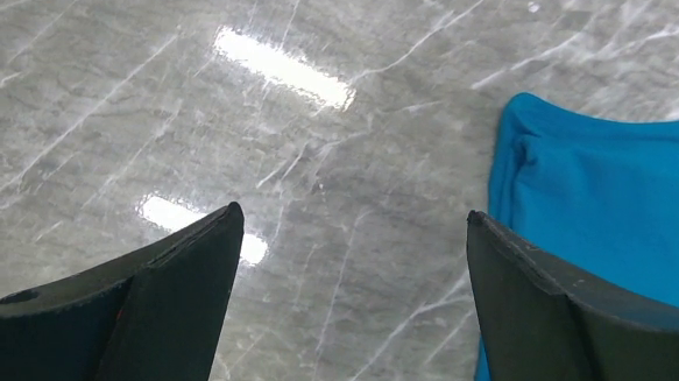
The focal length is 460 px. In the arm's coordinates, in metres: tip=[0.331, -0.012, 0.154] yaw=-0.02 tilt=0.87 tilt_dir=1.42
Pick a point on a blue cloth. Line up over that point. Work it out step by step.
Blue cloth: pixel (637, 203)
Going straight down, the gripper lands at: (329, 187)
Gap right in the image ≈ 0.207 m
Gap up in the image ≈ -0.010 m
Image right, in the arm's axes = (cos(yaw), sin(yaw)) = (cos(-0.02), sin(-0.02)) = (1.000, -0.020)
Image up, in the arm's axes = (-sin(yaw), cos(yaw)) = (0.020, 1.000)
Move = gap right × image right + gap up × image up = 0.207 × (1.000, -0.020) + (-0.010) × (0.020, 1.000) = (0.207, -0.014) m
Target = tip + move = (0.331, -0.012) + (0.207, -0.014) = (0.538, -0.026) m
Distance to move = √(0.207² + (-0.014)²) = 0.207 m
Lined up before the move (within 0.02 m)? 0.207 ≥ 0.02, so no
